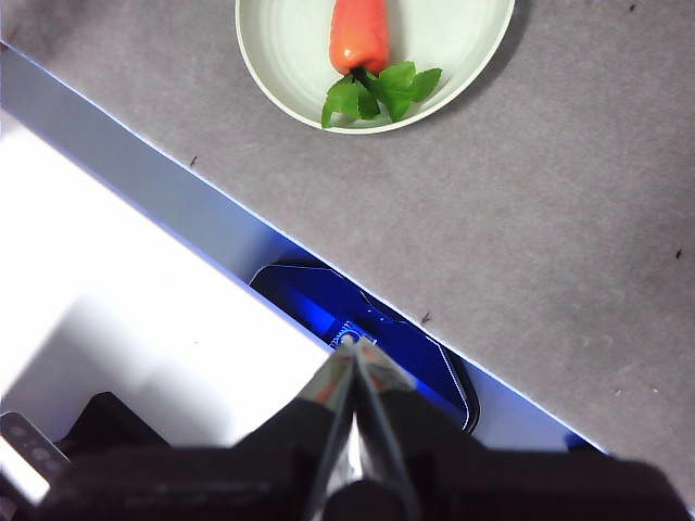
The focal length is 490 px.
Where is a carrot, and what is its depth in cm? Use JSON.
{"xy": [361, 24], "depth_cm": 32.1}
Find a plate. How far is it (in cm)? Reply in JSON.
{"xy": [452, 35], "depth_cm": 35.4}
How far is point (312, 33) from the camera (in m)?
0.382
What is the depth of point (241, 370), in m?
0.369
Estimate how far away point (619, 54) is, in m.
0.329
